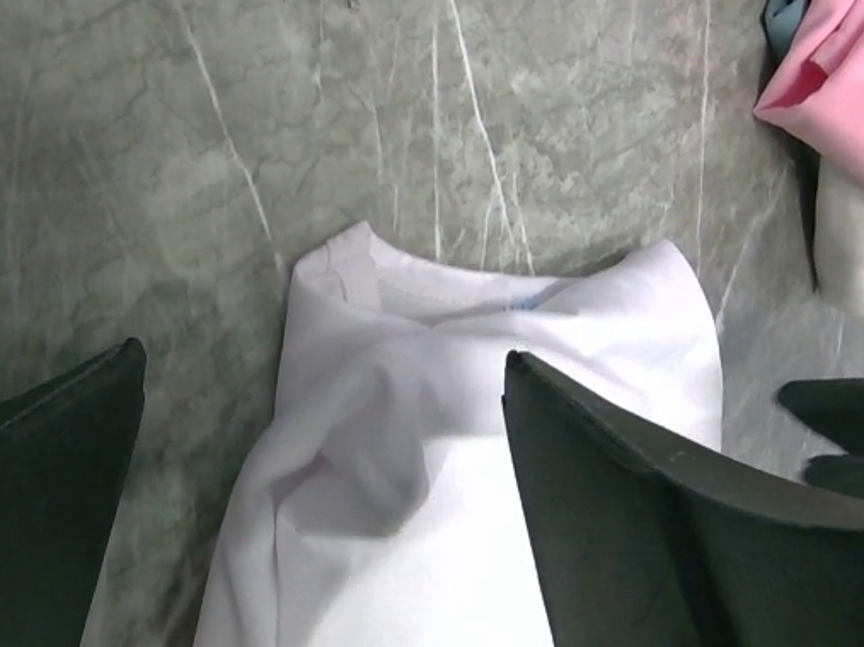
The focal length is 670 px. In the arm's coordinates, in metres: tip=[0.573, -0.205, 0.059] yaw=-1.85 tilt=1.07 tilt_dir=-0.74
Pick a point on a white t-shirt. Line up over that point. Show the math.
White t-shirt: pixel (372, 567)
Spot straight below the gripper: (237, 351)
Gap right in the image ≈ 0.014 m
Gap up in the image ≈ -0.048 m
Image right, in the arm's axes = (cos(yaw), sin(yaw)) = (cos(-1.85), sin(-1.85)) = (-0.276, -0.961)
Image up, in the arm's axes = (-sin(yaw), cos(yaw)) = (0.961, -0.276)
Move = gap right × image right + gap up × image up = 0.014 × (-0.276, -0.961) + (-0.048) × (0.961, -0.276) = (-0.050, 0.000) m
Target = tip + move = (0.573, -0.205) + (-0.050, 0.000) = (0.523, -0.205) m
Distance to move = √((-0.050)² + 0.000²) = 0.050 m
Lined up already (within 0.02 m)? 0.050 ≥ 0.02, so no
